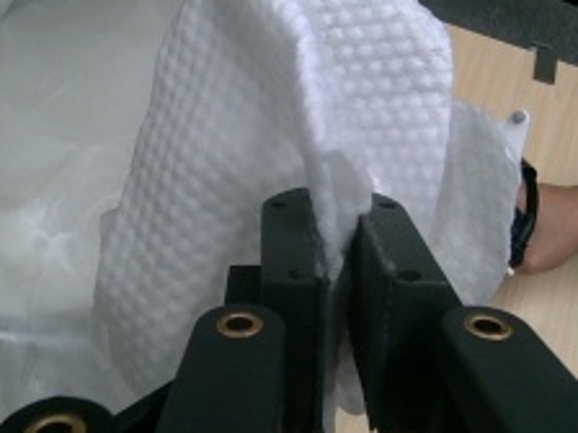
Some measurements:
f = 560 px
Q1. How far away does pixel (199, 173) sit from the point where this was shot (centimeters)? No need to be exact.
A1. approx. 12 cm

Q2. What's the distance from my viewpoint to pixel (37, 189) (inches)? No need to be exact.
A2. approx. 12 in

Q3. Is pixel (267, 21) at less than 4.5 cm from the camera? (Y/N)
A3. N

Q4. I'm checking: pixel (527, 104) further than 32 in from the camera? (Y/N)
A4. N

